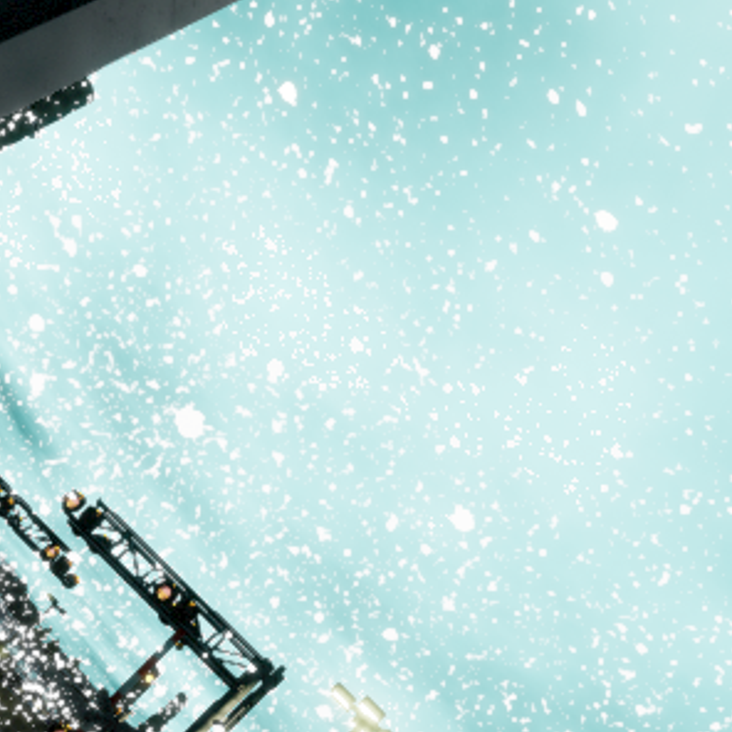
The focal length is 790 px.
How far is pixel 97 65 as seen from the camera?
7.34 feet

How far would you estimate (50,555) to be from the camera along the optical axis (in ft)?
101

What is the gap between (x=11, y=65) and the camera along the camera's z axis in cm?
203

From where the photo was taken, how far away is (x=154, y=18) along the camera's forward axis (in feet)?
7.60

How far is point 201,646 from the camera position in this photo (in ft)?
66.7

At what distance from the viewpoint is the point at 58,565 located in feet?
100
